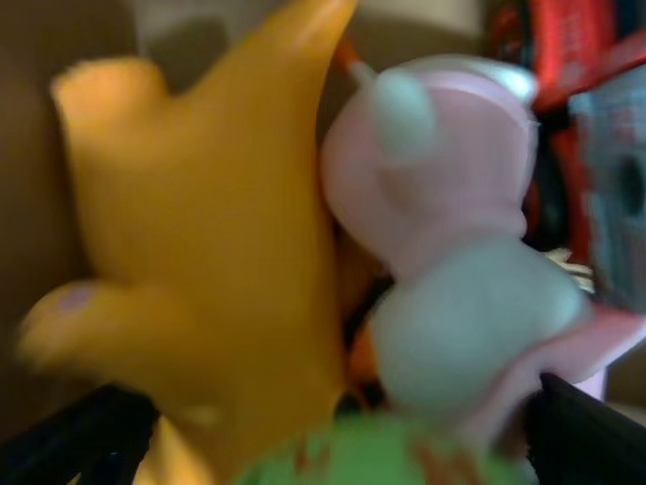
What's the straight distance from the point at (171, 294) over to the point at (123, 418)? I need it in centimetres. 2.5
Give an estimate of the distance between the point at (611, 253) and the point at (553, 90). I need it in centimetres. 3.7
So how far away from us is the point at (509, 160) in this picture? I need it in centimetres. 8.5
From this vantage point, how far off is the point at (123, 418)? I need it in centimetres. 8.4
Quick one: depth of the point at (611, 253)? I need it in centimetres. 8.4
